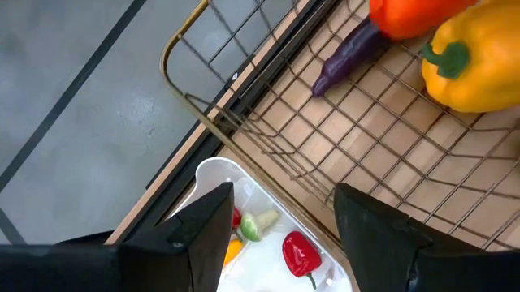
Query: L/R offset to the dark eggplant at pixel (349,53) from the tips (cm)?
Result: right 6.6 cm
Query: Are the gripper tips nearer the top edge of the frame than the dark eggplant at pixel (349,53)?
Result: no
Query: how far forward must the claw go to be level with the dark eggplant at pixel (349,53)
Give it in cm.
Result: 14.7 cm
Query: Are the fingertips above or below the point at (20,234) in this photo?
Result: above
